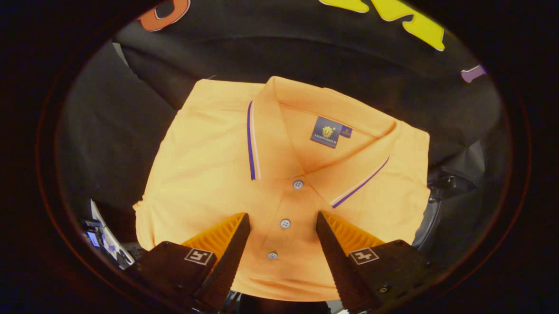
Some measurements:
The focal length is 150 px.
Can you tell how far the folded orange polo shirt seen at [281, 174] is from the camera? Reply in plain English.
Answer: 14.3 centimeters from the camera.
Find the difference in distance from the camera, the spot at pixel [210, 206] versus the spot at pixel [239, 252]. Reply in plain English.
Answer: My estimate is 3.5 centimeters.
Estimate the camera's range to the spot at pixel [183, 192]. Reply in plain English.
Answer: Approximately 14.1 centimeters.
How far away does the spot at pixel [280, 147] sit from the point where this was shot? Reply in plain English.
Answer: About 14.9 centimeters.
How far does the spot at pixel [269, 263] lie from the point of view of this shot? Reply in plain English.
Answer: About 11.8 centimeters.
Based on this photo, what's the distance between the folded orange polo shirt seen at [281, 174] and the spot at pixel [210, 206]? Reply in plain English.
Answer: My estimate is 8.3 centimeters.
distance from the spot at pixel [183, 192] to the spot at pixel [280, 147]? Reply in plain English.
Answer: I get 12.2 centimeters.
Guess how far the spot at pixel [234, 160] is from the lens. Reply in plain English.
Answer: Around 15.1 centimeters.
